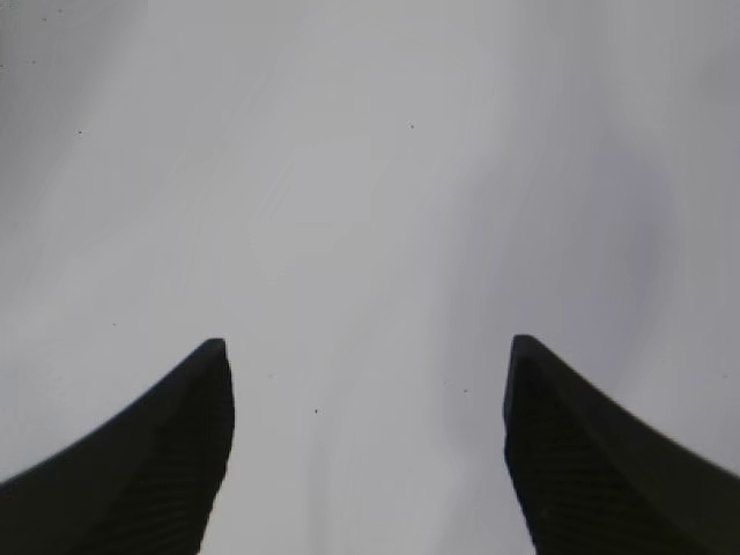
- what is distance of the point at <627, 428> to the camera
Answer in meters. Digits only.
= 0.084
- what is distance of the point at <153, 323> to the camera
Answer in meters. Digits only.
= 0.328
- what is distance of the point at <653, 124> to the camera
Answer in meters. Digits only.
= 0.369
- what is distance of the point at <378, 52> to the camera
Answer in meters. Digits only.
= 0.339
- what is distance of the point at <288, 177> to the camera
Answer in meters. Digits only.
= 0.335
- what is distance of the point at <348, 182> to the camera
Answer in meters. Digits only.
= 0.341
